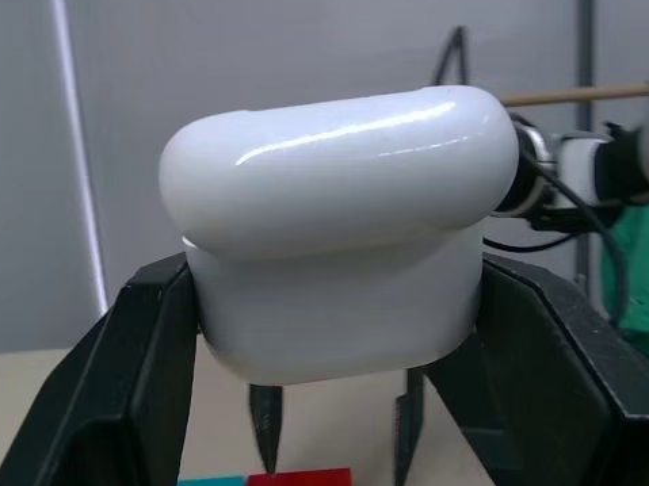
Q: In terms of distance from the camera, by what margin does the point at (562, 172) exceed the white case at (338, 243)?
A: 29.8 cm
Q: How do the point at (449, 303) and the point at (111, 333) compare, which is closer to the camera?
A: the point at (111, 333)
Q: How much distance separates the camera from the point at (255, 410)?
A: 32.5 cm
